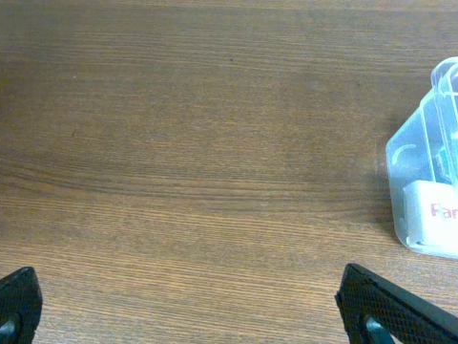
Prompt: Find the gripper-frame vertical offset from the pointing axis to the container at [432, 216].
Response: down by 6.8 cm

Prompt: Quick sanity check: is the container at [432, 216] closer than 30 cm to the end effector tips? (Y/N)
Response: Y

